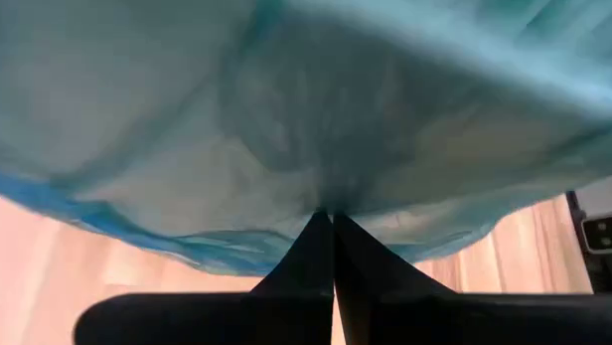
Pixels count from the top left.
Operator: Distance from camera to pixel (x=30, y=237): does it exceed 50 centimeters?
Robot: No
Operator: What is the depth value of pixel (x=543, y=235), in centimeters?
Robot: 40.2
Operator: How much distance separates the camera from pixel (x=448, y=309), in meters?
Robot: 0.037
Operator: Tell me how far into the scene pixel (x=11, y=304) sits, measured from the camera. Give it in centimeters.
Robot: 23.6
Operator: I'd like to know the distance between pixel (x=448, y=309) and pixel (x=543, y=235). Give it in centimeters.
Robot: 46.7
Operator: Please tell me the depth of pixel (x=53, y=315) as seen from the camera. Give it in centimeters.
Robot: 24.1
